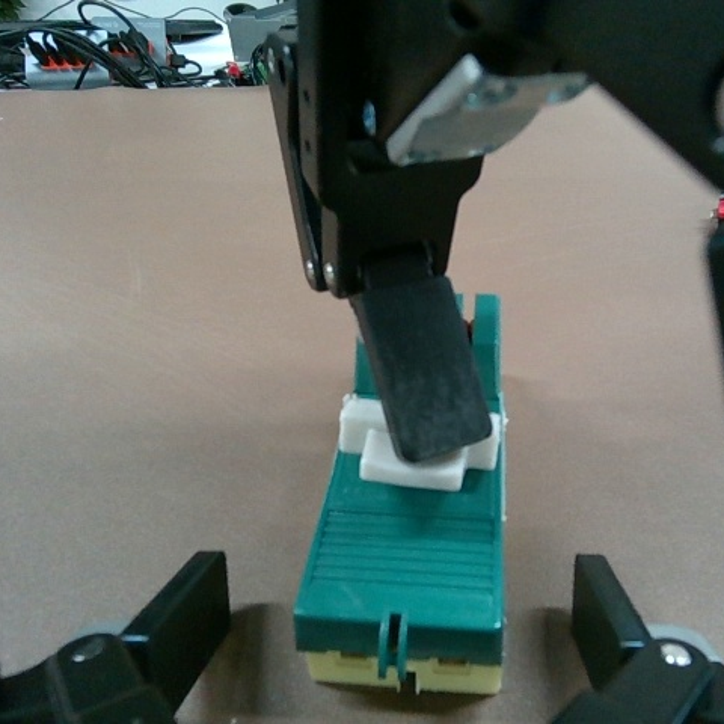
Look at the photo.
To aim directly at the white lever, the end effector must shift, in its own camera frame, up.
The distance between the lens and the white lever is 5.3 inches.
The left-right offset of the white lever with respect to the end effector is 0.2 inches right.
